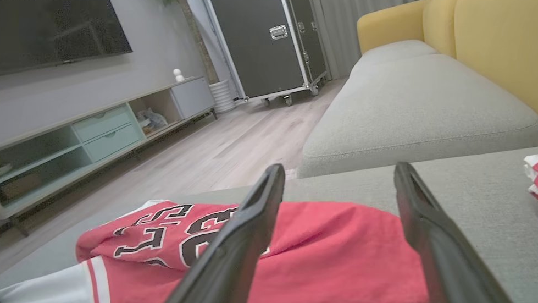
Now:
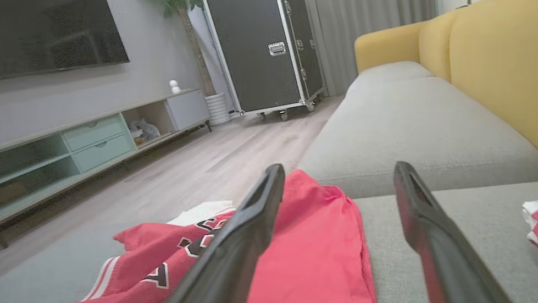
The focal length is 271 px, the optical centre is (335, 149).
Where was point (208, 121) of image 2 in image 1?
[213, 109]
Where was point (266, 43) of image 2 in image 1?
[267, 27]
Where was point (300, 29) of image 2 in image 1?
[301, 11]
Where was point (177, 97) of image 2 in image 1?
[181, 85]
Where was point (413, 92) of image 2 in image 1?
[417, 69]
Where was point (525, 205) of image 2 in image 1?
[527, 159]
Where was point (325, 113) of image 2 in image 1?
[329, 96]
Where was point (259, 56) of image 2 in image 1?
[261, 40]
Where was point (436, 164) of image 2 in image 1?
[441, 135]
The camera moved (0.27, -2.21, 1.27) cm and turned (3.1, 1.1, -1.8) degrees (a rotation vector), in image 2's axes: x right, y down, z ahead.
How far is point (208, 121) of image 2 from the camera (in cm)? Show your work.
Match in image 1: (213, 109)
Lens distortion: small
With the camera's turn undone = (213, 109) rotated by (-3.1, -1.1, 1.8) degrees = (209, 120)
Shift in x = 209 - 208 = 1 px, too small to triangulate
Estimated depth: about 306.2 cm
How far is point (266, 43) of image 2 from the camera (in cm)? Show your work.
Match in image 1: (267, 27)
Lens distortion: small
With the camera's turn undone = (267, 27) rotated by (-3.1, -1.1, 1.8) degrees = (267, 42)
Shift in x = 267 - 266 = 1 px, too small to triangulate
Estimated depth: about 251.2 cm
